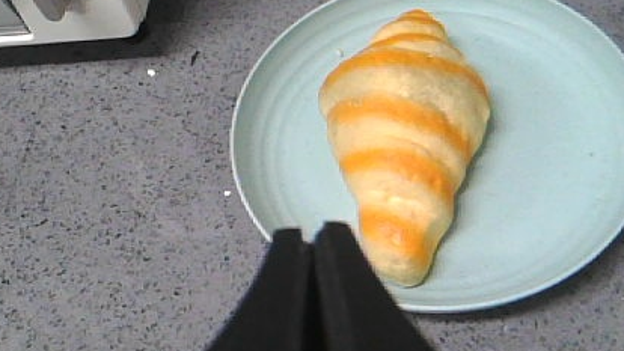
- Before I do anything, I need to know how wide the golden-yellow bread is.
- 2.8 in
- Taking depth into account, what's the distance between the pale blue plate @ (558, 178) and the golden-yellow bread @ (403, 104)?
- 3.3 in
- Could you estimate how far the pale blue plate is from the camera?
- 13.8 in
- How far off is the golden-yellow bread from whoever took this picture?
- 13.3 in
